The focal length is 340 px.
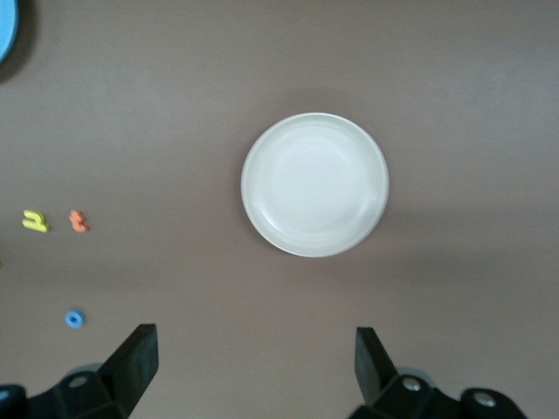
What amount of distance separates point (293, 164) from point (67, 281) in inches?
15.29

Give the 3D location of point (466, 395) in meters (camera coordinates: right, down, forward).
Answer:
(0.054, 0.054, 0.098)

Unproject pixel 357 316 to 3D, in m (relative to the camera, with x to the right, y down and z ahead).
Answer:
(0.118, 0.164, 0.523)

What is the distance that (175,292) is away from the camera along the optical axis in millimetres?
518

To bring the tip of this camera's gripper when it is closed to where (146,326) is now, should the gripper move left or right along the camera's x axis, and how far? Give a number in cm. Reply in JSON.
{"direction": "left", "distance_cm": 4.7}

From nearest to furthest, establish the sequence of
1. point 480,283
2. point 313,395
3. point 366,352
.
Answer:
point 366,352 → point 480,283 → point 313,395

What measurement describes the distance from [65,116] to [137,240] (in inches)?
7.85

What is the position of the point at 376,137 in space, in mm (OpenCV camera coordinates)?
(132, -103, 473)

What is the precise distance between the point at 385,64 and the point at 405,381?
443 millimetres

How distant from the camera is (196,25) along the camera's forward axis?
0.45 metres

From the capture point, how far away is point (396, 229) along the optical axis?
1.633 ft

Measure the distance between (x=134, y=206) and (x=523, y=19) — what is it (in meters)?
0.59

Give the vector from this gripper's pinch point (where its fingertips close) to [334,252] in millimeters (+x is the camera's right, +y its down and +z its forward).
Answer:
(86, 1, 324)

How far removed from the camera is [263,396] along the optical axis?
0.55 metres

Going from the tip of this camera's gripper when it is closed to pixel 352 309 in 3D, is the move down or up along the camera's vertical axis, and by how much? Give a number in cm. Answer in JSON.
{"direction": "down", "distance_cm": 9.3}

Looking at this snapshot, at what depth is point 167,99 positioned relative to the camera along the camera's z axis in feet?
1.52

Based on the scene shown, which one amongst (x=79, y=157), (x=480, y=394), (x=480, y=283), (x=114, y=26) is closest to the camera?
(x=480, y=394)

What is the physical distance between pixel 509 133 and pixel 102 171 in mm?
581

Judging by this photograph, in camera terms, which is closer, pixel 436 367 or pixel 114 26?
pixel 114 26

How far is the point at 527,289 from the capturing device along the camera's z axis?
0.51m

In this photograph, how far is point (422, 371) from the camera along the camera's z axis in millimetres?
540

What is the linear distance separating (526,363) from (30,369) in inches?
31.54

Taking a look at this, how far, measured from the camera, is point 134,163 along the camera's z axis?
0.48 metres

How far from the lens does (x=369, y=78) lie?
1.504ft

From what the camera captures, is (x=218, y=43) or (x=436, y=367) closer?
(x=218, y=43)

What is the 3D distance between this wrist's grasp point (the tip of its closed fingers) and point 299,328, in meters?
0.39
